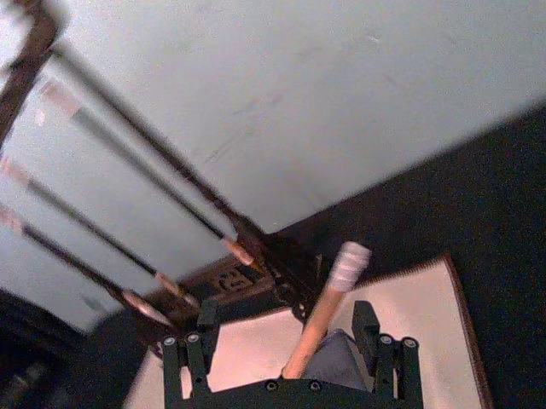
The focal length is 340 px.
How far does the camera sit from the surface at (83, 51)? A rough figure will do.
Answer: ~396 millimetres
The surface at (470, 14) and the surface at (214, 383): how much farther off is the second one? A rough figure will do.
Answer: ~100 millimetres
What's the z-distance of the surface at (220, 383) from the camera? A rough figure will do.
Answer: ~395 millimetres
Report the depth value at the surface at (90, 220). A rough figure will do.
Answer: ~627 millimetres
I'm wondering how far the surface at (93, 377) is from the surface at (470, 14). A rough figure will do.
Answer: ~845 millimetres
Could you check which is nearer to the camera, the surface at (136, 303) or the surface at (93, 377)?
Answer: the surface at (136, 303)
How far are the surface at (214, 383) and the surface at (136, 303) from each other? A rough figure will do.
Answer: ~139 millimetres
